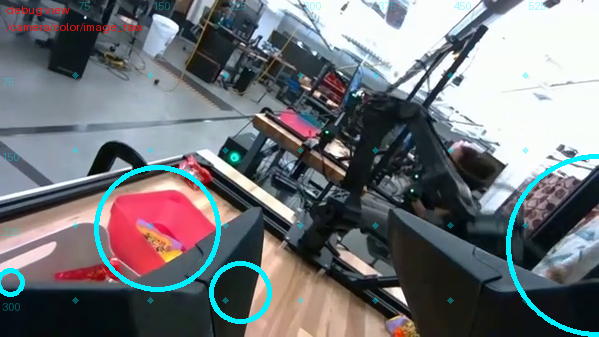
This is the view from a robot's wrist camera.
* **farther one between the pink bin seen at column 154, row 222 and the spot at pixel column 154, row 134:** the spot at pixel column 154, row 134
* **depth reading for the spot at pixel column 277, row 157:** 2.94 metres
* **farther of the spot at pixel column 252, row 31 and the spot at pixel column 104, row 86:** the spot at pixel column 252, row 31
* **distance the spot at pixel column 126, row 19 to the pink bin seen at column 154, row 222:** 4.98 metres
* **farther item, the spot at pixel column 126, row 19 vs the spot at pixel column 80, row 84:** the spot at pixel column 126, row 19
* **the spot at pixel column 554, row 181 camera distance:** 3.07 metres
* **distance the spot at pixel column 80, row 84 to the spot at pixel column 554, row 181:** 4.71 metres
